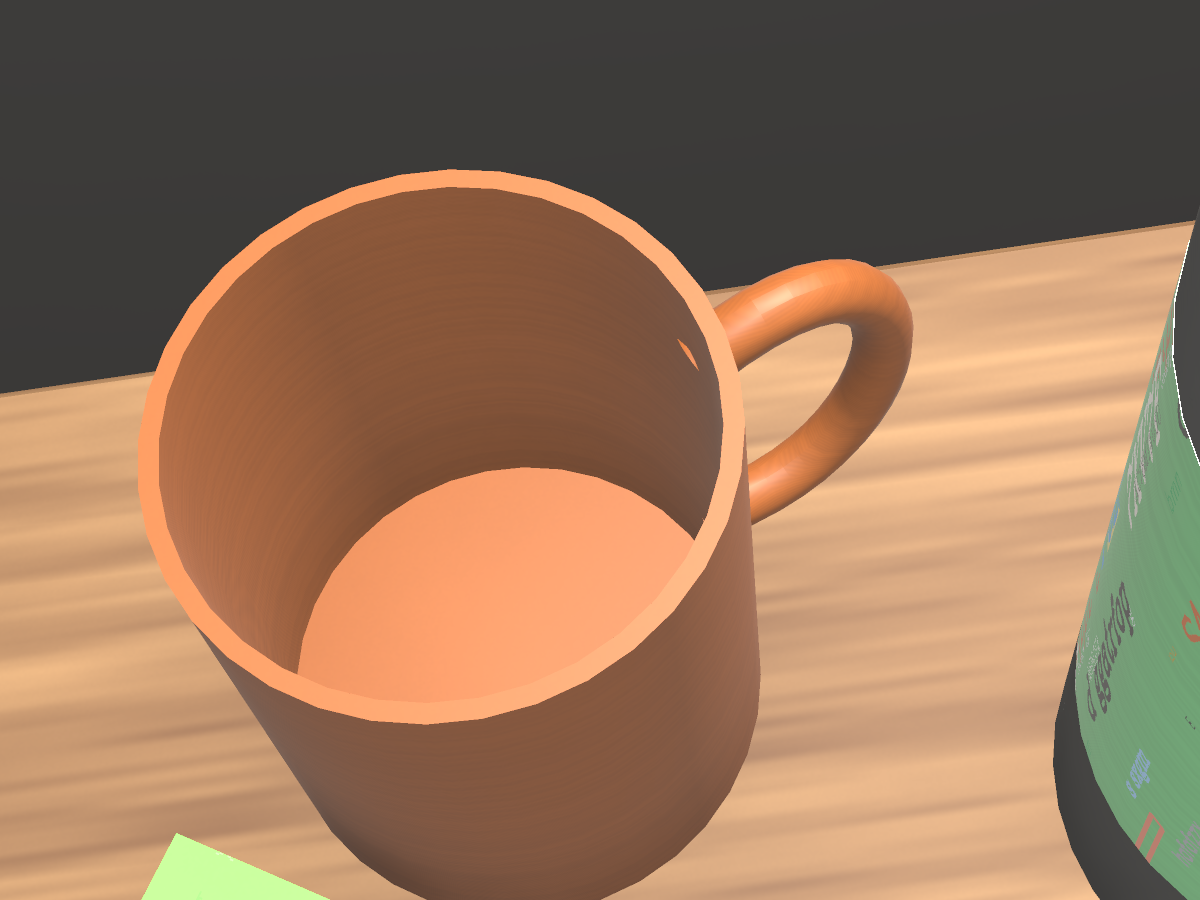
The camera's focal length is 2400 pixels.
Estimate how far from the lens the mug at (x=492, y=518) is. No need to be exact. Looks like 44 cm.
What's the z-distance of the point at (x=593, y=635) from the camera? No need to be exact. The point at (x=593, y=635) sits about 43 cm away.
From this vantage point, how far off is the point at (x=226, y=810)? No need to be exact. 42 cm from the camera.
